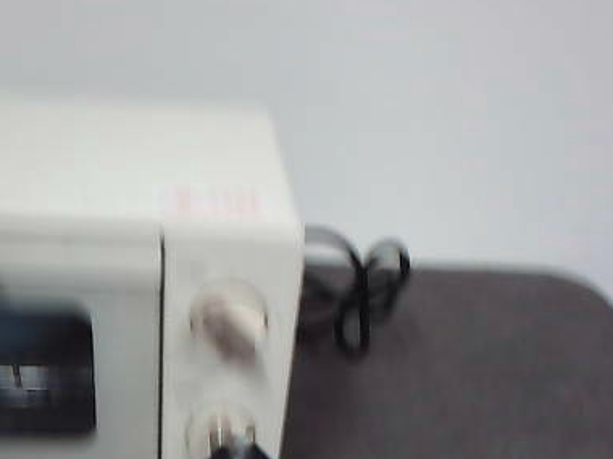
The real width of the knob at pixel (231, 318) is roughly 3.8 cm.
